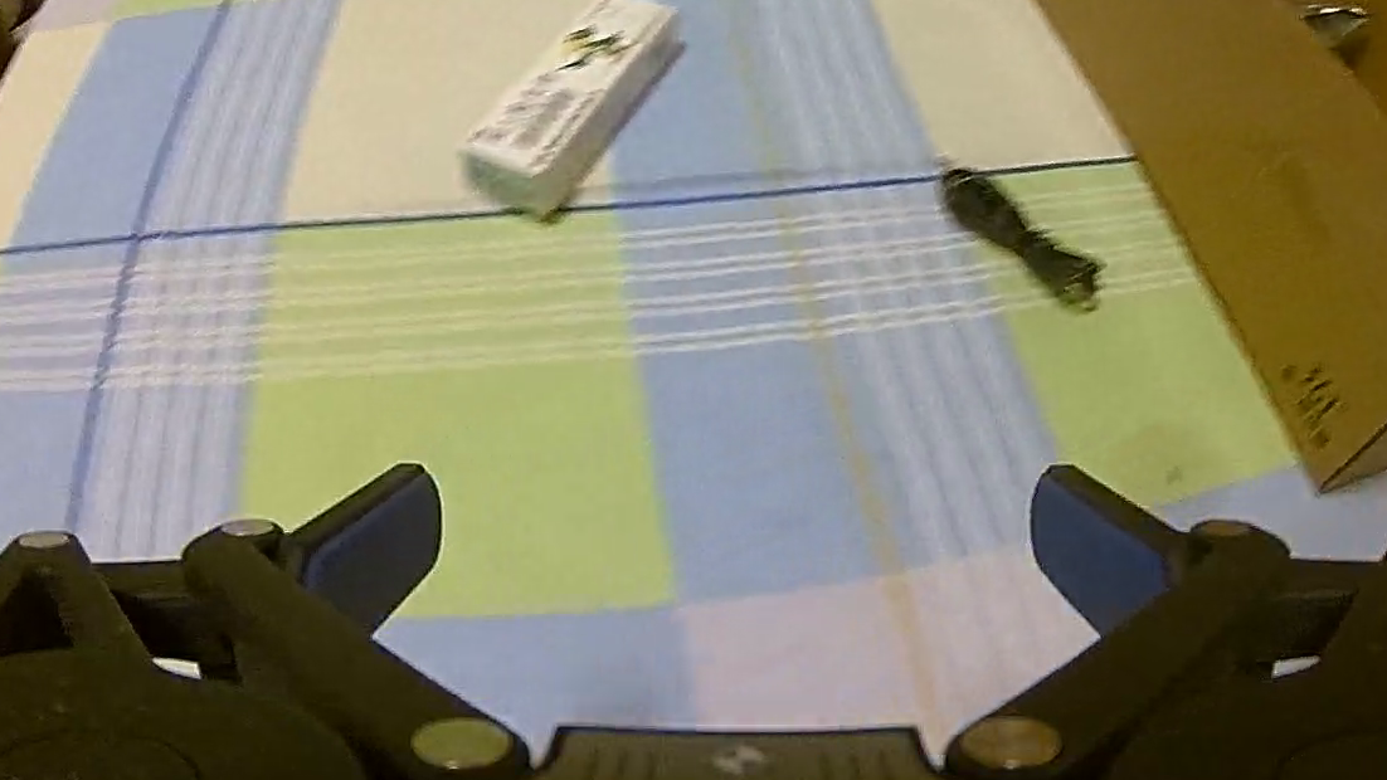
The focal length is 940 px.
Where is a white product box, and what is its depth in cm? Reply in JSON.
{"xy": [536, 141], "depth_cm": 37.1}
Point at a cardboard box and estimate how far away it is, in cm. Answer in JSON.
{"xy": [1382, 335], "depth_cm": 27.7}
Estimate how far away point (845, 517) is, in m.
0.306
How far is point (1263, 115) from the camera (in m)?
0.331
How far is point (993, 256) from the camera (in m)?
0.388
